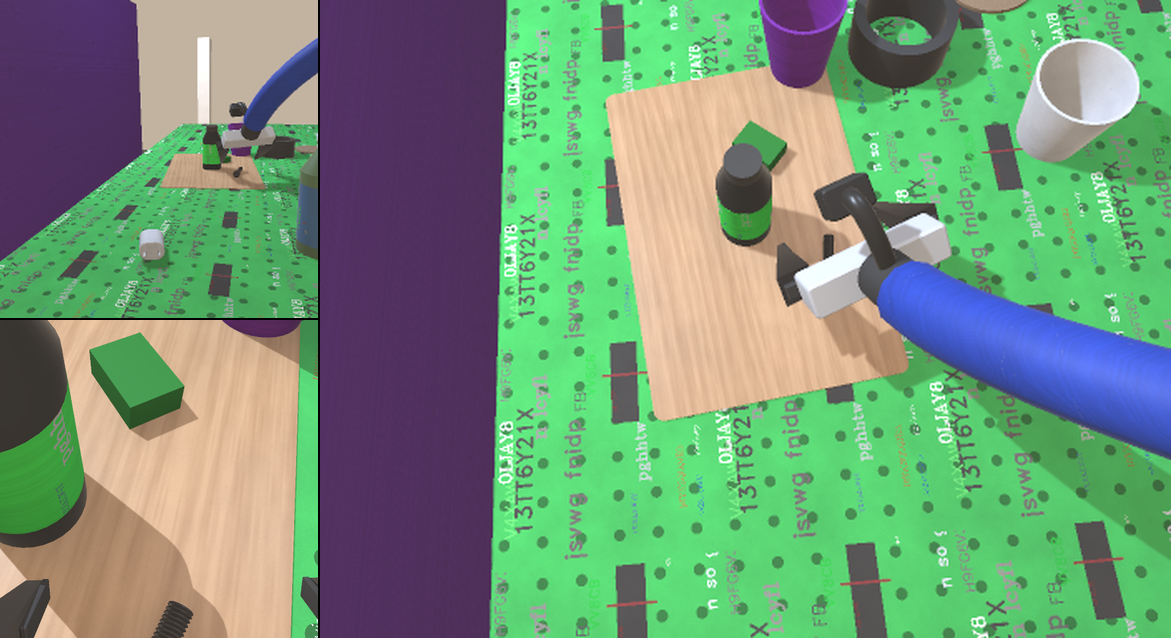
(1) Tell me the distance from the camera to the block at [136, 380].
Solution: 172 millimeters
(2) How far away does the spot at pixel [302, 349] sit from the point where this was shot?
Solution: 219 millimeters
(3) How far is the spot at pixel [98, 623] from me, looking through this camera?
Solution: 132 millimeters
(4) Could you check which is nearer to the camera, the spot at pixel [193, 442] or the spot at pixel [275, 606]?
Solution: The spot at pixel [275, 606]
(5) What's the depth of the spot at pixel [305, 323] in this frame?
Solution: 232 millimeters
(6) For this image, determine the depth of the spot at pixel [286, 539].
Solution: 155 millimeters
(7) How much distance separates the camera from the spot at pixel [196, 376]?
Solution: 199 millimeters
